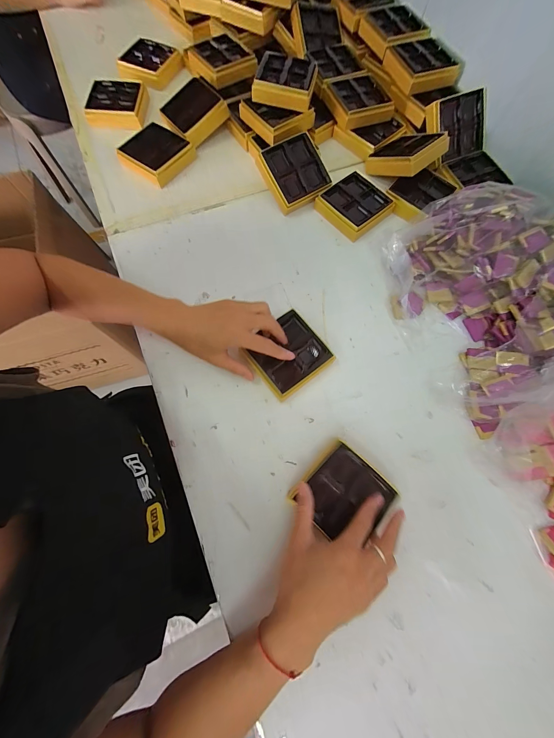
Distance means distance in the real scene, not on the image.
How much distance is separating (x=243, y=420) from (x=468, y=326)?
0.373 metres

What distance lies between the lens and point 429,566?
329 millimetres

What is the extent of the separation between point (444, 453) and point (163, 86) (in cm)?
88.2

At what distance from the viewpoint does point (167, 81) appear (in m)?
0.573

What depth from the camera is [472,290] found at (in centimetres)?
42.5

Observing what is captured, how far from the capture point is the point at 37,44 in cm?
85.5

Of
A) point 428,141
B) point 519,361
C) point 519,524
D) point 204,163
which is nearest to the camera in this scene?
point 519,524

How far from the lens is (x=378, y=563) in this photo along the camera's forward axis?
275mm

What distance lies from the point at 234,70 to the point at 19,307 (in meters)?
0.672

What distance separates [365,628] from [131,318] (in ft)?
1.484

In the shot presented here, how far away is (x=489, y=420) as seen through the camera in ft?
1.204

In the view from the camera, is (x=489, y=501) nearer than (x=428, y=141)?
Yes

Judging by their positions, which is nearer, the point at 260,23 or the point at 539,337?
the point at 539,337

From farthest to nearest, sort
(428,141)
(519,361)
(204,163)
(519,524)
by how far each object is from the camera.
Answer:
(204,163) → (428,141) → (519,361) → (519,524)

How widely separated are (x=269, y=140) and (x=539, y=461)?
2.118ft

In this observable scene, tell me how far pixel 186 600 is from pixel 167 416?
0.320 m

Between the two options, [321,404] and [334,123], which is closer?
[321,404]

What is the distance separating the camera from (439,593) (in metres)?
0.322

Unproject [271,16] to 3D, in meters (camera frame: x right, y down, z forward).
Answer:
(-0.011, -0.707, 0.542)

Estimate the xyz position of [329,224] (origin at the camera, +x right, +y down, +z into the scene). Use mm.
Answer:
(91, -250, 472)

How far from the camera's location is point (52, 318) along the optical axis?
67.1 centimetres

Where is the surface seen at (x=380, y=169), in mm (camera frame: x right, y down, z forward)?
(185, -358, 486)

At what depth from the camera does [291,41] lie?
0.574 m
